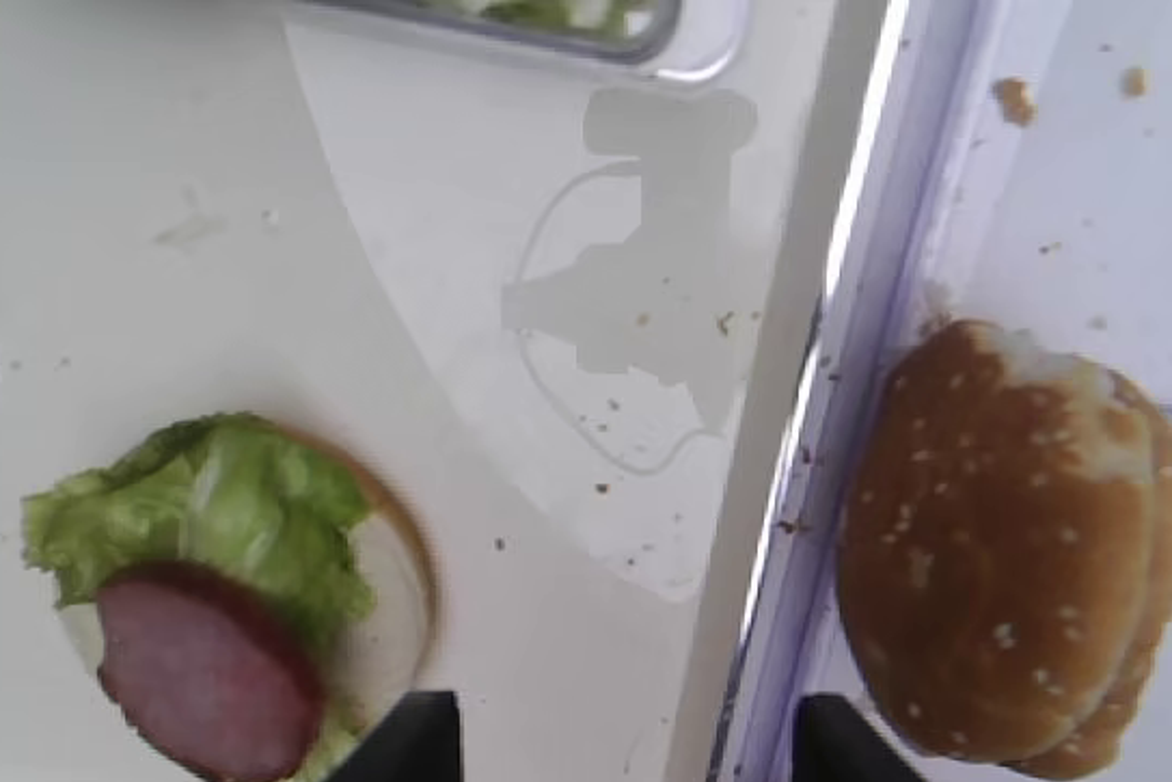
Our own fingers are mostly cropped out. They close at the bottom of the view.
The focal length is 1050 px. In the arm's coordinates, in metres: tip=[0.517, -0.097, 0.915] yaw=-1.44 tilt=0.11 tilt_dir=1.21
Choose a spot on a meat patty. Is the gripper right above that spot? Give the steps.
Meat patty: at (203, 670)
Going straight down, the gripper lands at: (681, 432)
Error right in the image ~ -0.104 m
Error up in the image ~ -0.048 m
Image right, in the arm's axes = (cos(yaw), sin(yaw)) = (cos(-1.44), sin(-1.44)) = (0.130, -0.991)
Image up, in the arm's axes = (-sin(yaw), cos(yaw)) = (0.991, 0.130)
Move = error right * image right + error up * image up = -0.104 * (0.130, -0.991) + (-0.048) * (0.991, 0.130) = (-0.061, 0.097) m
Target = tip + move = (0.517, -0.097) + (-0.061, 0.097) = (0.456, 0.000) m
Length of the move = sqrt((-0.061)**2 + 0.097**2) = 0.115 m
Lined up (within 0.02 m)? 0.115 >= 0.02, so no
